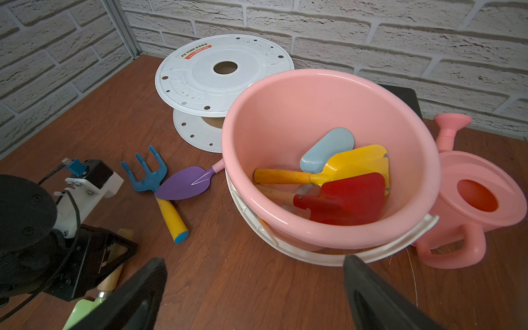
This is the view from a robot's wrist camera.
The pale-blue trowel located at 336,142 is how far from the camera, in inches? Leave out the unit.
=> 11.6
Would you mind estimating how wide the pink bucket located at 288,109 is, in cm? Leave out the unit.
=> 20.2
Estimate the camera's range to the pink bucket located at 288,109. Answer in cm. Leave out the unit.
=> 28.8
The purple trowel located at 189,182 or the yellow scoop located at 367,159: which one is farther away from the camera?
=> purple trowel
